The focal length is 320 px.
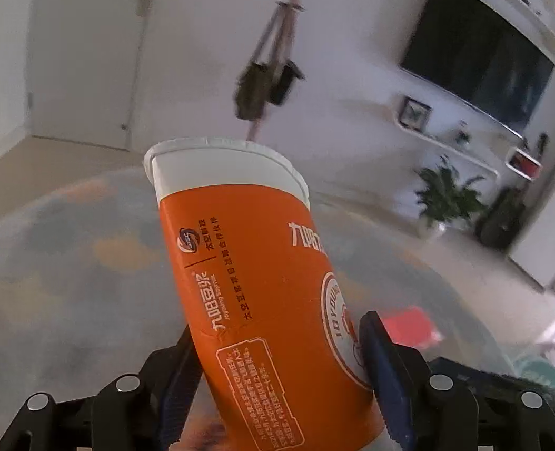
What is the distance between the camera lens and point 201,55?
1.488m

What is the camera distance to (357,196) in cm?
202.8

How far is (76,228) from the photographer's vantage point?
246 millimetres

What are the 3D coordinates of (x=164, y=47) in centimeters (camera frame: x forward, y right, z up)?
(144.5, -59.8, 93.8)

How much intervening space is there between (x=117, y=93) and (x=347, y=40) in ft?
4.220

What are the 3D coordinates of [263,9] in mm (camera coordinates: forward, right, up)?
(1356, -80, 1073)

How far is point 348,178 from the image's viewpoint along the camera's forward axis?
195.5 cm

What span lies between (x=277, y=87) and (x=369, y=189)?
93.8 cm

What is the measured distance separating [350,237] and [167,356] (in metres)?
0.306

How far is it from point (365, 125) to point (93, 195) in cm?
171.1

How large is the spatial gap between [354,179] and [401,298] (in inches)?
67.63

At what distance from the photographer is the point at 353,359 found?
94 millimetres

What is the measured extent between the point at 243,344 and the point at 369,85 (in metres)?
1.792

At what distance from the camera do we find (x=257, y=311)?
0.298 ft

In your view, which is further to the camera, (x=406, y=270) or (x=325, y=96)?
(x=325, y=96)

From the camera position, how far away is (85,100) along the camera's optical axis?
5.150 ft

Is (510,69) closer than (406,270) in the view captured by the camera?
No

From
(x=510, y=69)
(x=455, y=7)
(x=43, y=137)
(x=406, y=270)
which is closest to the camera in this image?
(x=406, y=270)

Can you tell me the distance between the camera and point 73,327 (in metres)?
0.182

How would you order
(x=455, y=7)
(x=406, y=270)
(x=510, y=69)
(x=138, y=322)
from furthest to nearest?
(x=510, y=69), (x=455, y=7), (x=406, y=270), (x=138, y=322)

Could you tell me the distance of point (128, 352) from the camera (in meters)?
0.186

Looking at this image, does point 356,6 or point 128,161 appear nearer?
point 356,6

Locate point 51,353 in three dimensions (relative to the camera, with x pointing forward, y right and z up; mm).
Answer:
(162, -149, -81)
